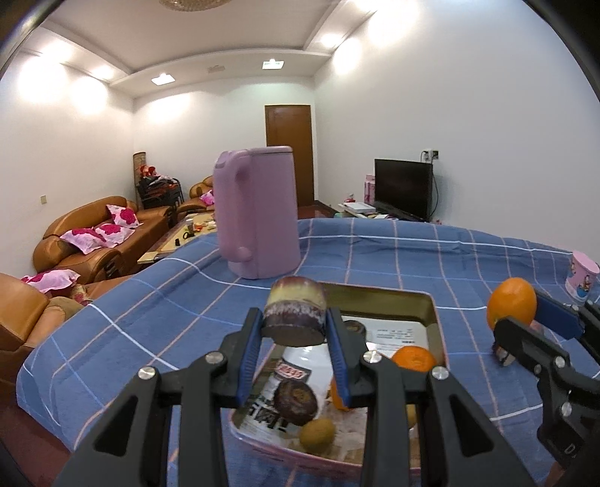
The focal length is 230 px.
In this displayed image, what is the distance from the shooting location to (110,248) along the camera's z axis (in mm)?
1622

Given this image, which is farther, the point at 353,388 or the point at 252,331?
the point at 252,331

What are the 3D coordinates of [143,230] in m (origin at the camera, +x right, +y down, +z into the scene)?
(-1.715, -0.287, 2.207)

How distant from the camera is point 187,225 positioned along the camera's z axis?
1.854 metres

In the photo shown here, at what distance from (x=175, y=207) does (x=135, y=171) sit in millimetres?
1325

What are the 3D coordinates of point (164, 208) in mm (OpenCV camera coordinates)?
(-1968, -719, 3040)

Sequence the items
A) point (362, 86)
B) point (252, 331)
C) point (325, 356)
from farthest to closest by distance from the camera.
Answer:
point (362, 86)
point (325, 356)
point (252, 331)

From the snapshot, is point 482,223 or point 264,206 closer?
point 264,206

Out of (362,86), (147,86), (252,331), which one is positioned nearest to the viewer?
(252,331)

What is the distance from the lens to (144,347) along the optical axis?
0.699ft

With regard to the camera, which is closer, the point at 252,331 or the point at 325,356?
the point at 252,331

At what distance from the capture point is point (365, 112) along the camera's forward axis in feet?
7.323

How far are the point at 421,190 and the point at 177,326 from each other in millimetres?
1739

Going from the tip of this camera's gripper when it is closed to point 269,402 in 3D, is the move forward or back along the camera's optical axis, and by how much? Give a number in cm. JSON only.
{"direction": "forward", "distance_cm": 3.3}

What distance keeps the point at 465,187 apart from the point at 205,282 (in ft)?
5.327

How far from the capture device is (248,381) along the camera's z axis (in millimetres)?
76

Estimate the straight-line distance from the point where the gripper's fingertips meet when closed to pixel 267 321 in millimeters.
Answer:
26

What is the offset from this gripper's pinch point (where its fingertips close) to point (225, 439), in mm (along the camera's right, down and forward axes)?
(-53, 111, 2)

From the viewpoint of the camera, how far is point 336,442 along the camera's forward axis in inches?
5.13

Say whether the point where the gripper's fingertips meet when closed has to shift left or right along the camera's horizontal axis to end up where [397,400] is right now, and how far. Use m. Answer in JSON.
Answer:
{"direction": "right", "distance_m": 0.032}

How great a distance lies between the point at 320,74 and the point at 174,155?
306.1cm

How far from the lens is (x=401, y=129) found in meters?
1.712

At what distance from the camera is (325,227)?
47.7 centimetres

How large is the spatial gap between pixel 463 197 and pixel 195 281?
1.641m

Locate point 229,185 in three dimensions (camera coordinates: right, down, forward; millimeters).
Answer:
(-83, -91, 280)

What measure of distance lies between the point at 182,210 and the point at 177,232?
1.304 metres

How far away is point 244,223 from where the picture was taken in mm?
346
